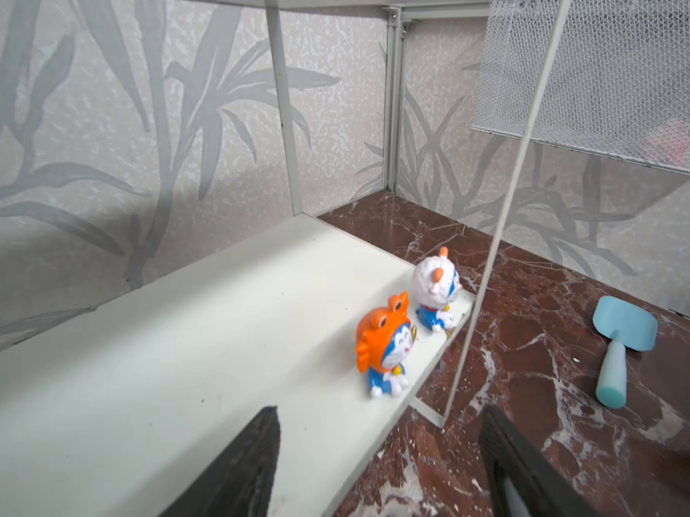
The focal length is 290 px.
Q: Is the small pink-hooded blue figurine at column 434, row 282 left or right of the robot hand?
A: right
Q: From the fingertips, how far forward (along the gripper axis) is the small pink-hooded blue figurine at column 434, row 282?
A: 79 mm
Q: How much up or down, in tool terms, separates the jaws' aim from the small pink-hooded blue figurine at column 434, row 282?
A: 2 mm up
